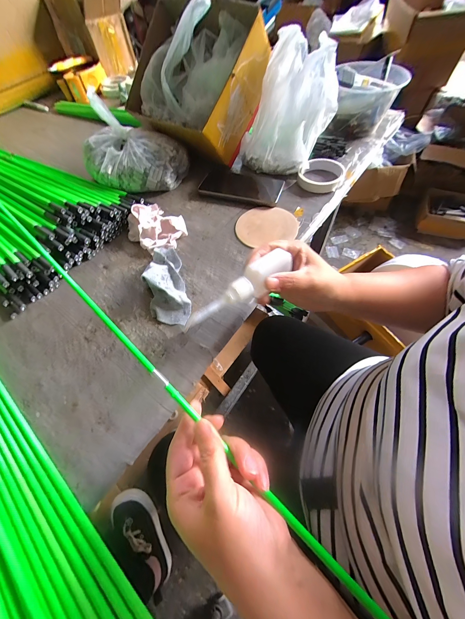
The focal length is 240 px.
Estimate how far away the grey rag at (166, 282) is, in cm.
34.6
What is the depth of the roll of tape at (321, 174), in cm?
47.1
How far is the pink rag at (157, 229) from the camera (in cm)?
41.6
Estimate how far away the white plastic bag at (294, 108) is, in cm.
46.7
